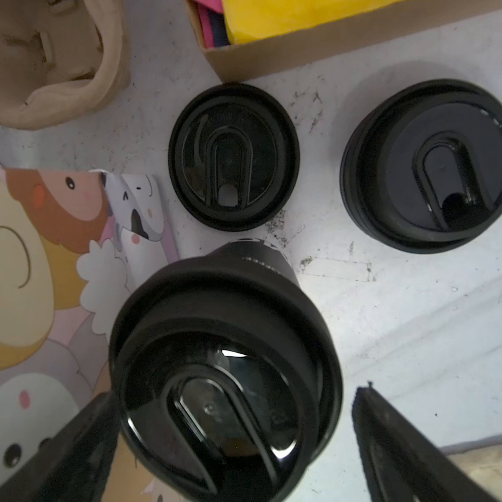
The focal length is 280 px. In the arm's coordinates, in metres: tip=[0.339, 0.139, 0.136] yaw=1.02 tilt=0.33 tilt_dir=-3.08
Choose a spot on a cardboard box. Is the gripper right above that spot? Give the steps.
Cardboard box: at (245, 61)
Going straight down, the gripper lands at: (261, 281)
Gap right in the picture ≈ -0.007 m
Gap up in the picture ≈ 0.128 m
Picture right, in the arm's axes = (cos(yaw), sin(yaw)) = (cos(1.02), sin(1.02)) = (0.523, 0.852)
Picture up, in the arm's axes = (-sin(yaw), cos(yaw)) = (-0.852, 0.523)
Move = gap right · picture right + gap up · picture up = -0.007 · (0.523, 0.852) + 0.128 · (-0.852, 0.523) = (-0.113, 0.061) m
Target = tip + move = (0.339, 0.139) + (-0.113, 0.061) = (0.226, 0.200) m
Length of the move = √((-0.113)² + 0.061²) = 0.128 m
Lined up (within 0.02 m)? 0.128 ≥ 0.02, so no
